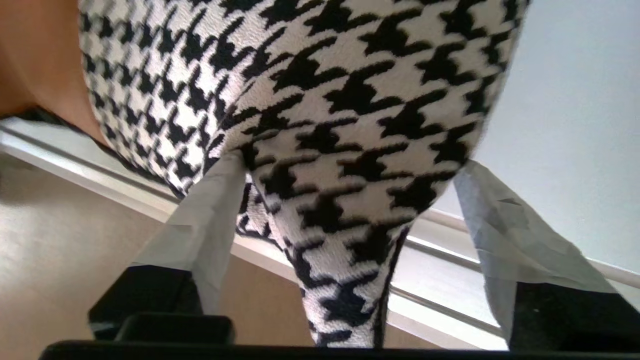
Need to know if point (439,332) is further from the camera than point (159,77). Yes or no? Yes.
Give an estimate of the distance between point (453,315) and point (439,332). Roughly 2 centimetres.
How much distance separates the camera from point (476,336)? Roughly 29 centimetres.
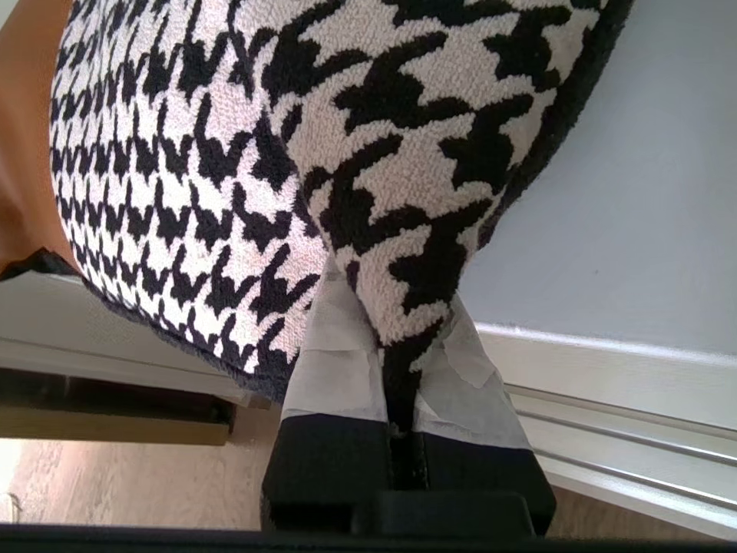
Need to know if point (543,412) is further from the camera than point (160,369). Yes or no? No.
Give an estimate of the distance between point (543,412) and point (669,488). Roughly 13 centimetres.
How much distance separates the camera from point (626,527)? Roughly 59 centimetres.
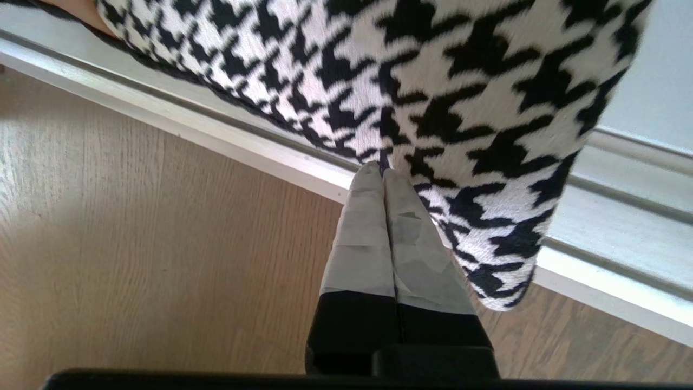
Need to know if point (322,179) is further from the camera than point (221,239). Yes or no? No.
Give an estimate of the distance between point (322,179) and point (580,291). Roughly 23 centimetres.
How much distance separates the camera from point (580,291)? Roughly 27 centimetres.
